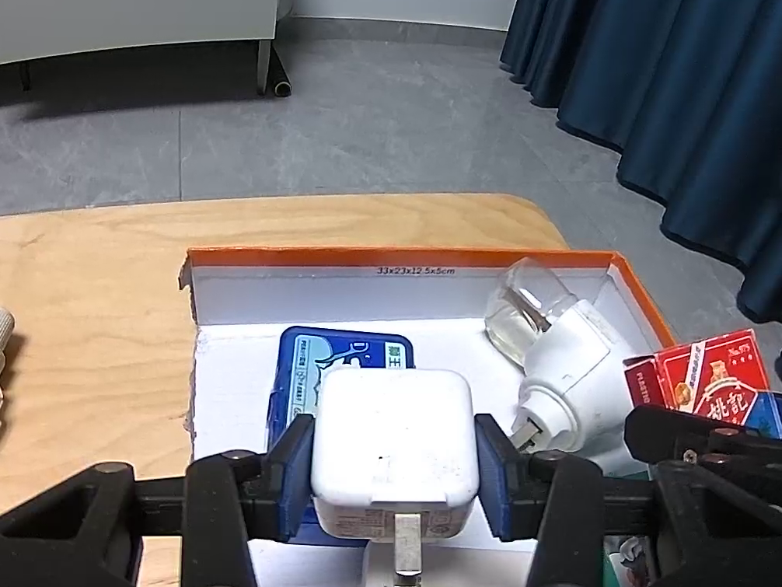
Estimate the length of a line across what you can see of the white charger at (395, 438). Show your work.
True size ~ 4.4 cm
Opposite edges: (392, 541), (398, 369)
Apparent size = sqrt((398 - 392)**2 + (541 - 369)**2) = 172 px
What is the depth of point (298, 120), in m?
1.228
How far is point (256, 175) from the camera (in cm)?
105.7
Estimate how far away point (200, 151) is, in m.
1.085
